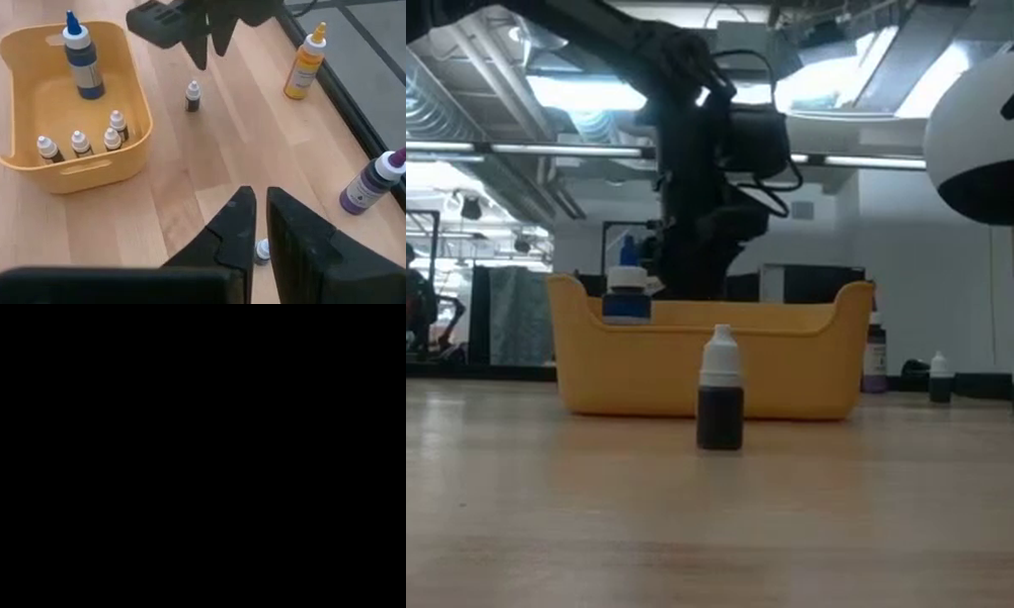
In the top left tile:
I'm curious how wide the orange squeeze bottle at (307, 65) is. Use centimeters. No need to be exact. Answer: 4 cm.
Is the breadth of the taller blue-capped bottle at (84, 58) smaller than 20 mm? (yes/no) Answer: No.
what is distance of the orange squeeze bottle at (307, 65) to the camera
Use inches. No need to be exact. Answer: 17 in.
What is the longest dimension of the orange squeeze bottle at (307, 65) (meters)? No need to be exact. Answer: 0.12 m.
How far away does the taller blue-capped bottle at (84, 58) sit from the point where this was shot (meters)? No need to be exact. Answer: 0.39 m.
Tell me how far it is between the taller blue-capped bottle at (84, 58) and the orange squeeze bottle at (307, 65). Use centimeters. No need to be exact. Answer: 28 cm.
